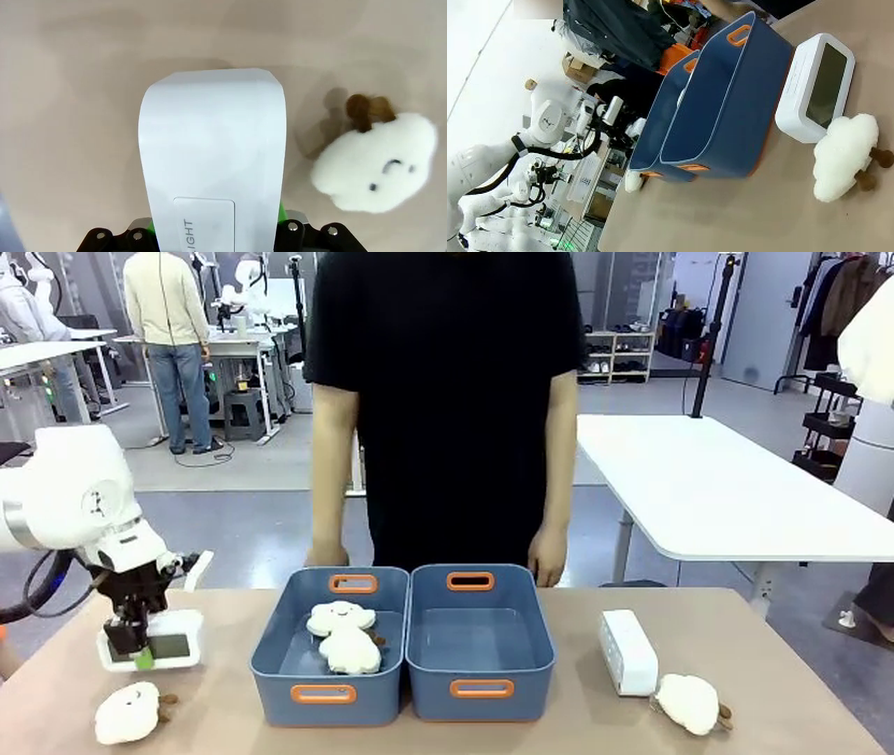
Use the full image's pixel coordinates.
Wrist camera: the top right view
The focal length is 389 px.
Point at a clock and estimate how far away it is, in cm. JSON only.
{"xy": [813, 90], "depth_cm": 45.1}
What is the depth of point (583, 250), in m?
2.179
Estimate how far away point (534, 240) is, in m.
2.104
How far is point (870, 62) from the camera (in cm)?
46.3
